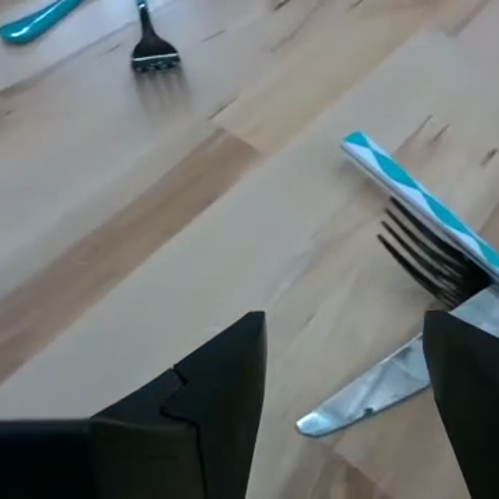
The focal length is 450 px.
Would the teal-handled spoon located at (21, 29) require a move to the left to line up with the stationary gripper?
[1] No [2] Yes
[1] No
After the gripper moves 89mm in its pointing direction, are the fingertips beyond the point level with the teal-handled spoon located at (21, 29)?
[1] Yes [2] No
[2] No
